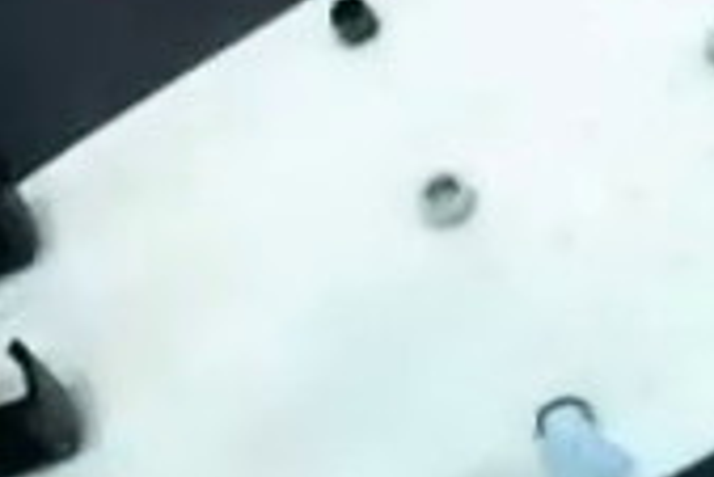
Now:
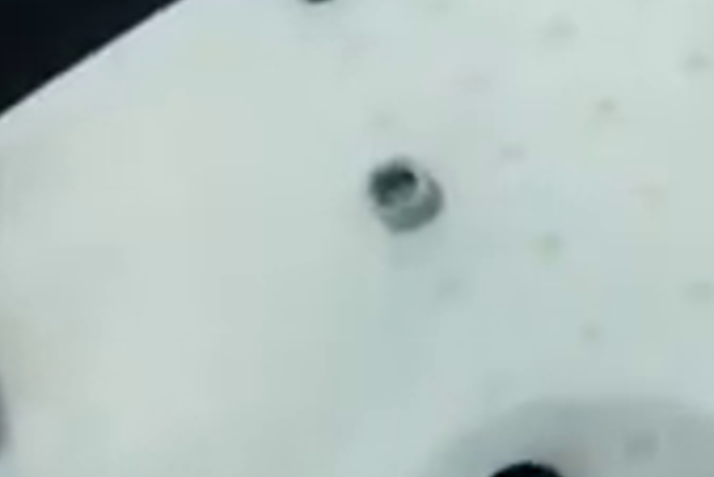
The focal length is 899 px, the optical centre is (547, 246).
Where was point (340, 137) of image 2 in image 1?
[387, 156]
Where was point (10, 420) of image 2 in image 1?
[100, 415]
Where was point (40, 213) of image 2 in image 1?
[114, 234]
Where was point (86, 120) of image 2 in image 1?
[149, 155]
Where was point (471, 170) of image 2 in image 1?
[498, 179]
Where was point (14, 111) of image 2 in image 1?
[83, 145]
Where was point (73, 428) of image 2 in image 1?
[161, 418]
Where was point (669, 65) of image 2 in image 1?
[647, 90]
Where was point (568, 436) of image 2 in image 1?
[591, 380]
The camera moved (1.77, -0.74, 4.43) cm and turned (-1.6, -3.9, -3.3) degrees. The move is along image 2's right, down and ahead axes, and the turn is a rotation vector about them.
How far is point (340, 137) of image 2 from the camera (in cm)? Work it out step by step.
Same point in image 1: (387, 156)
Lens distortion: small
Without the rotation = (387, 156) rotated by (1.6, 3.9, 3.3) degrees = (455, 124)
Disparity in x = 455 - 340 = 115 px
Pixels from centre = 455 - 547 = -92 px
Depth = (focal length × move right - pixels from centre × move ahead) / disparity = (899 × 1.77 - (-92) × 4.43) / 115 = (1591.23 - (-407.56)) / 115 = 1998.79 / 115 = 17.4 cm
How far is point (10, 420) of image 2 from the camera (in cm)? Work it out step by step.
Same point in image 1: (100, 415)
Lens distortion: too large to triangulate
Depth ≈ 17.5 cm
